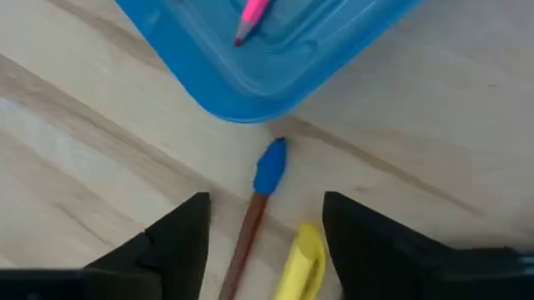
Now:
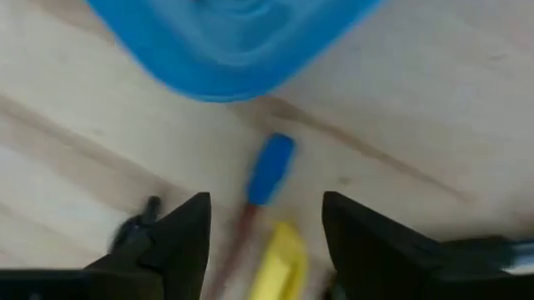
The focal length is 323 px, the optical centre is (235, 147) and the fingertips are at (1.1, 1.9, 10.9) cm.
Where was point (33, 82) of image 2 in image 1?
[125, 108]
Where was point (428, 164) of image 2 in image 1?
[436, 177]
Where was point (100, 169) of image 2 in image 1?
[166, 171]
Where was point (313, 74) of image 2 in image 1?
[331, 103]
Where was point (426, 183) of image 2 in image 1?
[433, 195]
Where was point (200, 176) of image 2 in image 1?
[237, 178]
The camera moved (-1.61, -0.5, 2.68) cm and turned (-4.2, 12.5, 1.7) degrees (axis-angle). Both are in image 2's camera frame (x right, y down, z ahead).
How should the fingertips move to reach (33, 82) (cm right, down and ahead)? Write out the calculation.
Match in image 1: (125, 108)
Lens distortion: small
Corrected for the turn = (125, 108) rotated by (4.2, -12.5, -1.7) degrees = (35, 83)
Shift in x = 35 − 33 = 2 px, too small to triangulate
Depth ≈ 11.1 cm
Right of the camera = (x − centre x) × depth / focal length = (33 − 235) × 11.1 / 323 = -6.9 cm
Down from the camera = (y − centre y) × depth / focal length = (82 − 147) × 11.1 / 323 = -2.2 cm
Offset = (right, down, depth) − fingertips = (-6.9, -2.2, 11.1) − (1.1, 1.9, 10.9) = (-8.0, -4.1, 0.2) cm
Between the fingers? no
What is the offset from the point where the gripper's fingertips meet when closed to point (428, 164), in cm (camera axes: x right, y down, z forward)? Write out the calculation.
Match in image 1: (436, 177)
Lens distortion: small
Corrected for the turn = (436, 177) rotated by (4.2, -12.5, -1.7) degrees = (349, 147)
Shift in x = 349 − 428 = -79 px
Pixels from centre = 349 − 235 = 114 px
Depth = (focal length × move right − pixels from centre × move ahead) / shift = (323 × (-1.61) − 114 × 2.68) / (-79) = (-520.03 − 305.52) / (-79) = -825.55 / (-79) = 10.4 cm
Right of the camera = (x − centre x) × depth / focal length = (428 − 235) × 10.4 / 323 = 6.2 cm
Down from the camera = (y − centre y) × depth / focal length = (164 − 147) × 10.4 / 323 = 0.5 cm
Offset = (right, down, depth) − fingertips = (6.2, 0.5, 10.4) − (1.1, 1.9, 10.9) = (5.1, -1.4, -0.5) cm
Between the fingers? no
